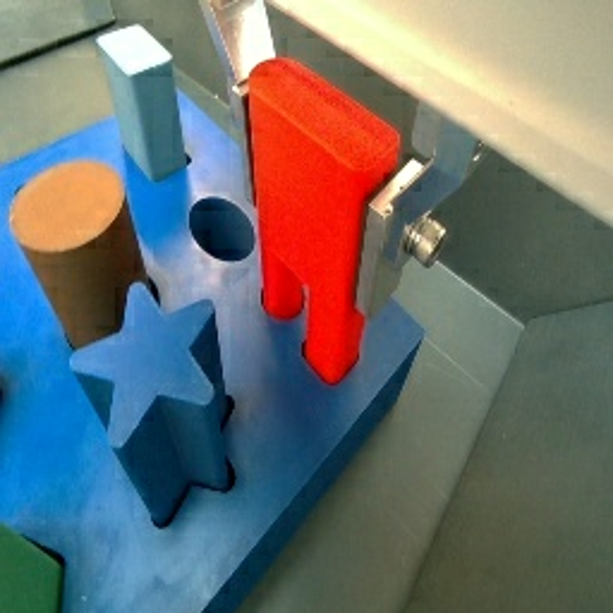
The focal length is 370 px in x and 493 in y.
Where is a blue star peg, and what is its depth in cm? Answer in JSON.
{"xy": [159, 384], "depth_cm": 10.8}
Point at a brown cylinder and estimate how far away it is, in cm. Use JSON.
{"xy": [77, 245], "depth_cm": 13.1}
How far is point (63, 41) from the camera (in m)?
0.402
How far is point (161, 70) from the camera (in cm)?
19.8
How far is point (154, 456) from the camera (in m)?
0.115
